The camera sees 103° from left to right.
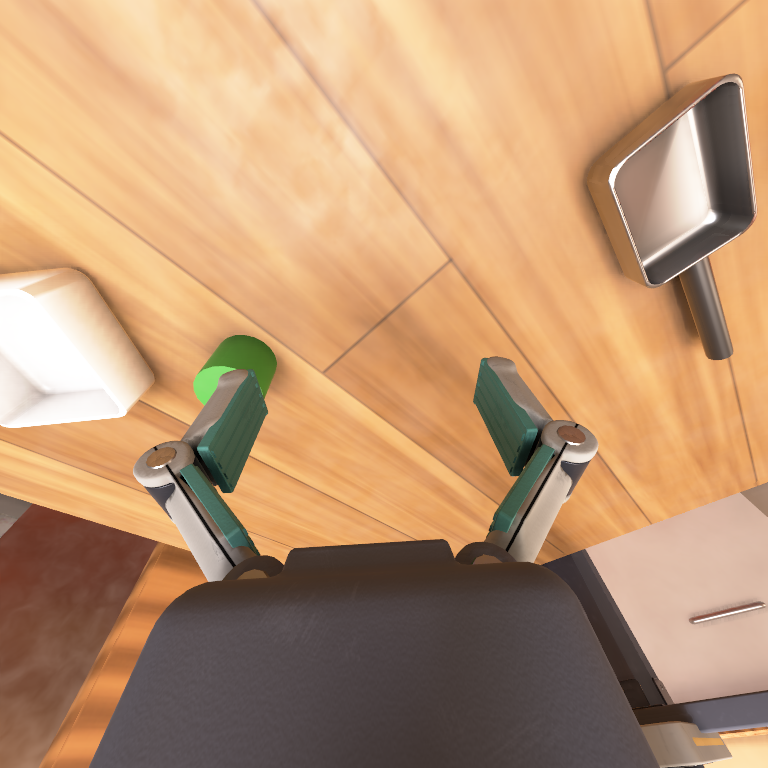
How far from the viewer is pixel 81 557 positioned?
1.041 m

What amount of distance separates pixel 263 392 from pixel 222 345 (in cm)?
5.1

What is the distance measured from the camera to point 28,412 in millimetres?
238

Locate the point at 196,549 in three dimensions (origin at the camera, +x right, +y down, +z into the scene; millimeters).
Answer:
(-47, 42, 76)

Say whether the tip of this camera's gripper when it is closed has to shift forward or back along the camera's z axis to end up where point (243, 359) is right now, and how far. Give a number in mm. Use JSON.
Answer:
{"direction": "forward", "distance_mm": 83}

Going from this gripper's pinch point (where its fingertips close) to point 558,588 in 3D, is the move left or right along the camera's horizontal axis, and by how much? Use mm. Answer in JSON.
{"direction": "right", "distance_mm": 34}

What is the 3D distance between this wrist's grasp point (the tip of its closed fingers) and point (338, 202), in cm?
12.9

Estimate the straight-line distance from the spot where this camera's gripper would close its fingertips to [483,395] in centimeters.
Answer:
5.0

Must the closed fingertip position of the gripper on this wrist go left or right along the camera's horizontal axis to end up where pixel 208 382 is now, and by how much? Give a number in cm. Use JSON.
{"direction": "left", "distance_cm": 11.8}

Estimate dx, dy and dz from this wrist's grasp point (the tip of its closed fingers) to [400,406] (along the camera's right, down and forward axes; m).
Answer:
(0.023, 0.022, 0.162)

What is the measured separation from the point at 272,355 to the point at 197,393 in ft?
0.201

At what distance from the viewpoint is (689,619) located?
4.026 ft

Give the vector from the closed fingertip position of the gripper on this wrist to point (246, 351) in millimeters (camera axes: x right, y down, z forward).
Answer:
(-97, -25, 90)

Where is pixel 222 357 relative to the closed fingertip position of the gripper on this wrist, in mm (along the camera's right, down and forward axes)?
(-109, -19, 79)

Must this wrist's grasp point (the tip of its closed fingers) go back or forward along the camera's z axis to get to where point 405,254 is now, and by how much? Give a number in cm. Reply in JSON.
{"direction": "forward", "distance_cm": 7.6}

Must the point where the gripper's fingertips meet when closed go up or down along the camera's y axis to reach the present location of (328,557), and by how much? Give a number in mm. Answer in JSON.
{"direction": "down", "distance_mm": 33}

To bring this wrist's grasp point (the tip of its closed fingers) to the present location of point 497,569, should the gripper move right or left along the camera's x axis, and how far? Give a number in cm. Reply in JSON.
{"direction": "right", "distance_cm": 2.6}

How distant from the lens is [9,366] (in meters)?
0.236

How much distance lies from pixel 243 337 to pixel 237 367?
0.040m

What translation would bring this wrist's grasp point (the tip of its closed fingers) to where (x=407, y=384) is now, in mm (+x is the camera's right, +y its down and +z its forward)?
(28, 0, 145)
